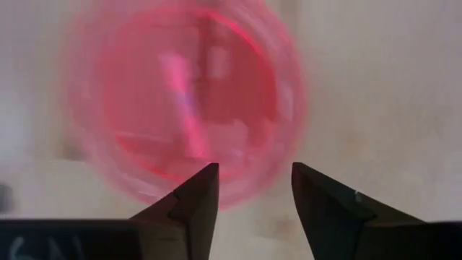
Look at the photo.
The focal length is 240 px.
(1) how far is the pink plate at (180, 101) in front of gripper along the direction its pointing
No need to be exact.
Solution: 7 centimetres.
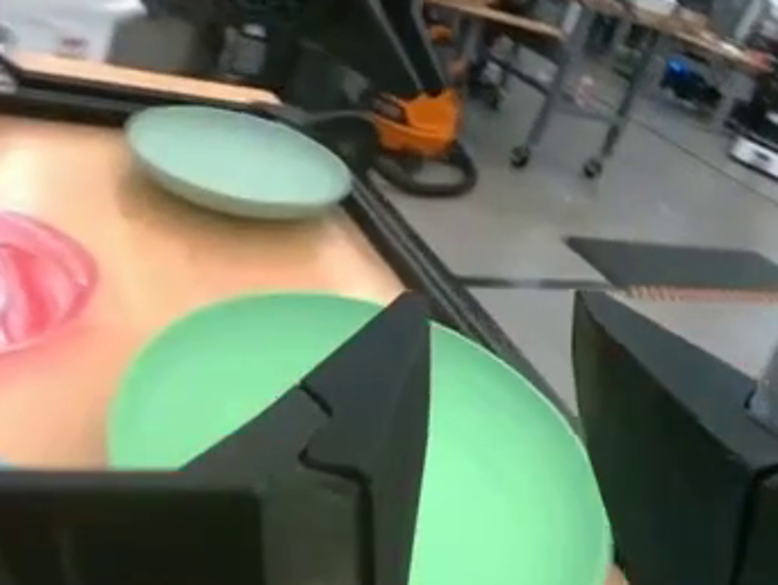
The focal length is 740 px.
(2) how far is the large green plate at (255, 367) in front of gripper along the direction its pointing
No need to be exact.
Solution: 27 centimetres.
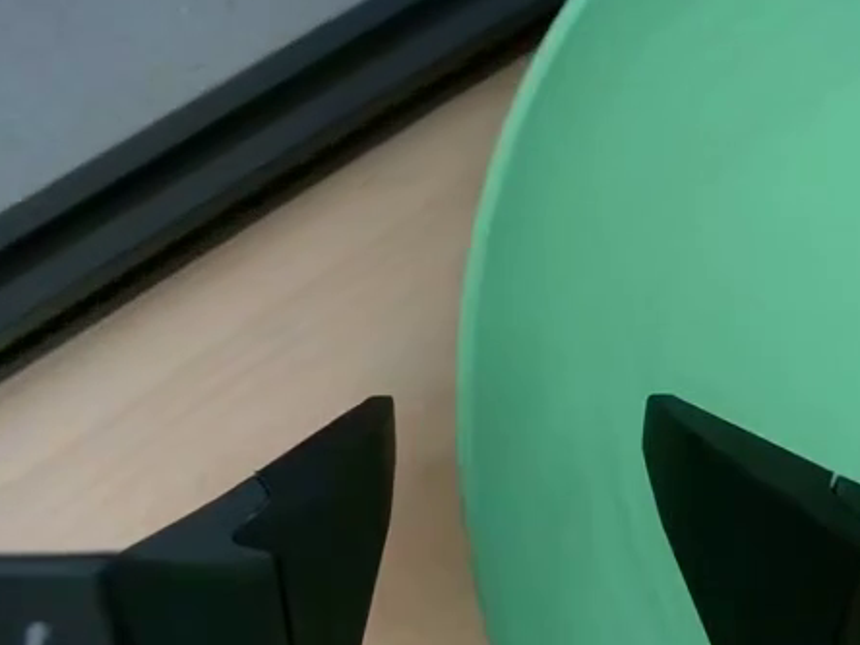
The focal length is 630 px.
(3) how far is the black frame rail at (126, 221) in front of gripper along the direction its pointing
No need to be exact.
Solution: 2 centimetres.
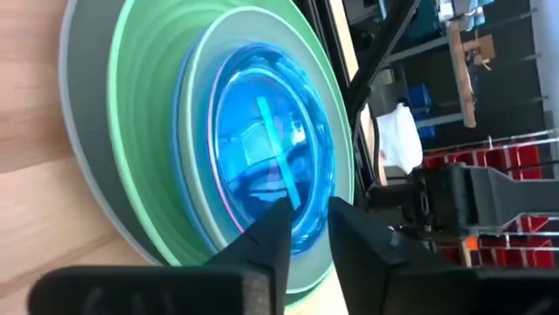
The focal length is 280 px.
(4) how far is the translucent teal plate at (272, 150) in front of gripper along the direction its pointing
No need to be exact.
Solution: 11 centimetres.
